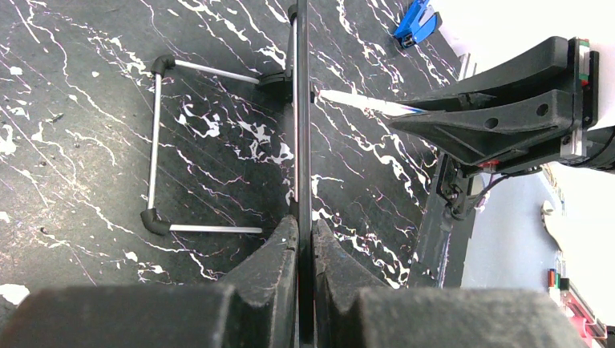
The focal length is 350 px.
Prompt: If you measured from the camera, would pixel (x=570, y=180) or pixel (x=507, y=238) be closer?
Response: pixel (x=507, y=238)

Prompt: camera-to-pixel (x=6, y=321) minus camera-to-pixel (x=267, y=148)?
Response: approx. -15.6 centimeters

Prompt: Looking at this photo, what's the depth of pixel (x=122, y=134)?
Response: approx. 27.7 centimeters

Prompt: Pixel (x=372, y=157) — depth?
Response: approx. 47.0 centimeters

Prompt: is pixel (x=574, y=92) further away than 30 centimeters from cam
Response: no

